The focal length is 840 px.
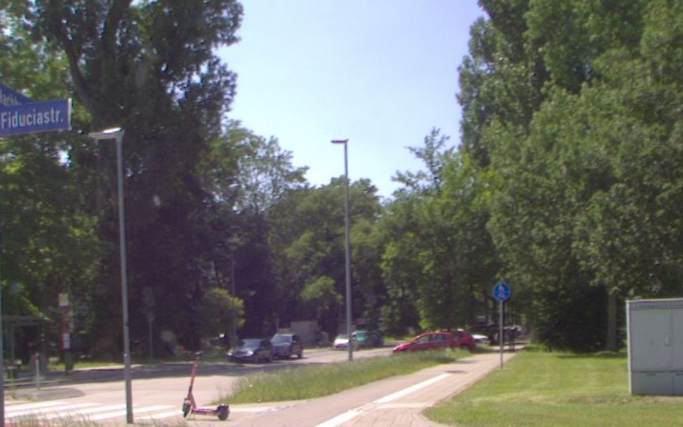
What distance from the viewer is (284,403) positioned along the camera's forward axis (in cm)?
1814

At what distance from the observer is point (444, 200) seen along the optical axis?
55.6 metres

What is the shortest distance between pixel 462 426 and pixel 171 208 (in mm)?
46456

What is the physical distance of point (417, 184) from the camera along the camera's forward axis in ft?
180

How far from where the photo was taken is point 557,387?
739 inches

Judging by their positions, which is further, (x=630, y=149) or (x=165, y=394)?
(x=630, y=149)

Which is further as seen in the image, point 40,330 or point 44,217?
point 40,330

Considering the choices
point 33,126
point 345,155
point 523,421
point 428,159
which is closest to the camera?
point 33,126

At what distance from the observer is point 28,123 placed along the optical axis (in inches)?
239

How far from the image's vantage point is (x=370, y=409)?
50.2 feet

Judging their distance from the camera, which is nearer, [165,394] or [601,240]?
[165,394]

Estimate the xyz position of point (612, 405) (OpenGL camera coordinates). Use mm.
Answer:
(4505, -3089, -13974)

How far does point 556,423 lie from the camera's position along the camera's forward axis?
11.7 meters

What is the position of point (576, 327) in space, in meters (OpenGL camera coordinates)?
(13.51, -6.37, -48.88)

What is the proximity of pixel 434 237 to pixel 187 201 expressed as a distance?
16.4 metres

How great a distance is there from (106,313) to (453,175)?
22899 millimetres

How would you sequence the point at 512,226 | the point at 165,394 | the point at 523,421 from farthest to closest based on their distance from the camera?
1. the point at 512,226
2. the point at 165,394
3. the point at 523,421

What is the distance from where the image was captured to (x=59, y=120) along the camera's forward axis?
586 cm

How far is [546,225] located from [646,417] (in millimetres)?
27358

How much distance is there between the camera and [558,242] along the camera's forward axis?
1582 inches

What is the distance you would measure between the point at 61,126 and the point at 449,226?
4830 cm

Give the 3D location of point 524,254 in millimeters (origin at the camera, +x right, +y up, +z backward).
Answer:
(8546, -1901, -40010)

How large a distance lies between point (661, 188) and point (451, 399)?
11.2 meters
